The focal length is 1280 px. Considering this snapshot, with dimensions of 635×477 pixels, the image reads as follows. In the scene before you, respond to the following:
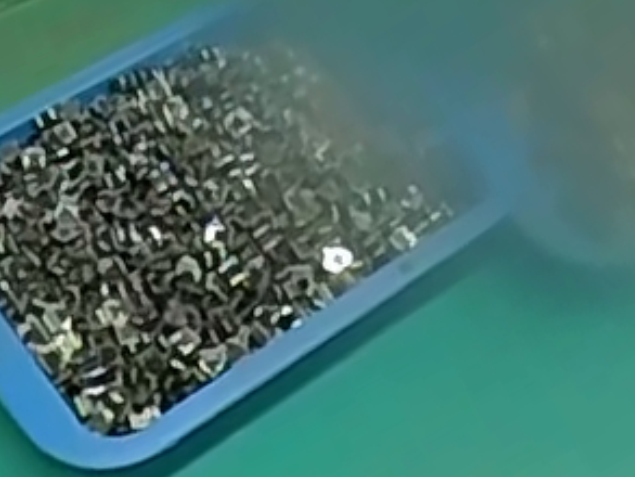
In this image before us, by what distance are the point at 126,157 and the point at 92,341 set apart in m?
0.057

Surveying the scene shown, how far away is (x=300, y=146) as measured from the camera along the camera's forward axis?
14.32 inches

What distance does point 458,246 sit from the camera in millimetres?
354

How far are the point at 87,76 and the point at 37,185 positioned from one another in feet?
0.158

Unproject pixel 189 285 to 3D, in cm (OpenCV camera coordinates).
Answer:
(-3.4, 1.2, 33.8)

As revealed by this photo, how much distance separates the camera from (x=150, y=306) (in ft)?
1.102

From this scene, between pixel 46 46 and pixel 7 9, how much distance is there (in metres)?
0.027

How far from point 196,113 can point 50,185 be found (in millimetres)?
47

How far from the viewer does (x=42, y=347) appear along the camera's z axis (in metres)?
0.332

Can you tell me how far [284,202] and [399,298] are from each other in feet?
0.134

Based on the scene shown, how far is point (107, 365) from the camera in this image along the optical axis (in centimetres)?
33.1

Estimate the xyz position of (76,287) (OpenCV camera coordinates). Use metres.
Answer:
(-0.064, 0.013, 0.340)

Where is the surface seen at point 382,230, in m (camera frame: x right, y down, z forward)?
(0.018, -0.002, 0.358)

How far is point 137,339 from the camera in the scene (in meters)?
0.333

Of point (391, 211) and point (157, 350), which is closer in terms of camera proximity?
point (157, 350)

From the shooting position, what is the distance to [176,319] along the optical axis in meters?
0.334

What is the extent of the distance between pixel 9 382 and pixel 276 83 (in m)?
0.120

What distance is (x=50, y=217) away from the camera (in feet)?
1.154

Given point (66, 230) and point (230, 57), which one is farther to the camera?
point (230, 57)

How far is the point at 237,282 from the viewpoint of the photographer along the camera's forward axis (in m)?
0.340
